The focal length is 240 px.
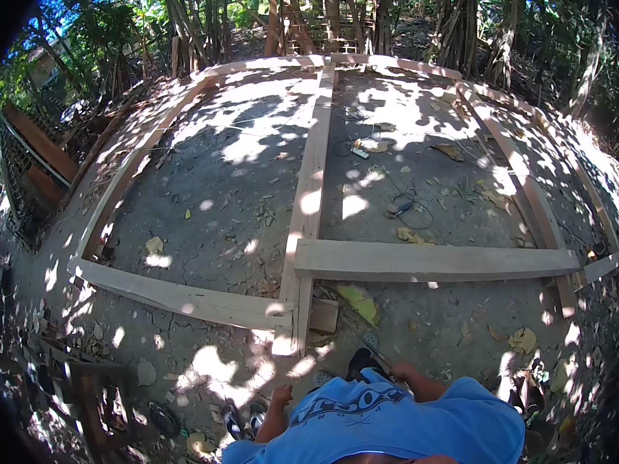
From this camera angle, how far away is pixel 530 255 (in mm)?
1149

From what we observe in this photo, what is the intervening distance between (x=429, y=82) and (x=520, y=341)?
4.106 m

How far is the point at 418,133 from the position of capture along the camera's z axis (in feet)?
7.927

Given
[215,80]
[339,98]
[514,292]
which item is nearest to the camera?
[514,292]

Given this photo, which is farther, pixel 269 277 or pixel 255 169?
pixel 255 169

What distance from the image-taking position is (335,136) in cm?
228.9

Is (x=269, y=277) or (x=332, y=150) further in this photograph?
(x=332, y=150)

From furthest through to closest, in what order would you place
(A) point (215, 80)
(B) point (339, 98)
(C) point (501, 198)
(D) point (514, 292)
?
(A) point (215, 80), (B) point (339, 98), (C) point (501, 198), (D) point (514, 292)

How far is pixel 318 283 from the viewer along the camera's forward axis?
1.537 m

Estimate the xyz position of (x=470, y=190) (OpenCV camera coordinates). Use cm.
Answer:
(155.0, -40.1, 188.0)

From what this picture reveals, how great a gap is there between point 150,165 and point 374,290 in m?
2.854

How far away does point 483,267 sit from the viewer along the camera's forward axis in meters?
1.092

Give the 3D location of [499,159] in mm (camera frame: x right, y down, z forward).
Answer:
(2345, -907, 2148)

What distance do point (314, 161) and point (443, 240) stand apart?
117.7cm

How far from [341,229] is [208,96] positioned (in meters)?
3.255

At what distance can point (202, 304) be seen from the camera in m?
1.236

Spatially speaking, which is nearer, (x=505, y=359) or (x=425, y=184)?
(x=505, y=359)

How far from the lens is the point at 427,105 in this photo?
2.764 metres

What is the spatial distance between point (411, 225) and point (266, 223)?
1.139 m

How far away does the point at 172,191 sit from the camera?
2.078 m

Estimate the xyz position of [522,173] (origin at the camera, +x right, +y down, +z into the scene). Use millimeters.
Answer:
(2108, -584, 1597)

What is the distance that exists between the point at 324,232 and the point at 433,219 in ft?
3.013

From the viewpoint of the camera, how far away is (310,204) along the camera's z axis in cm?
154.6
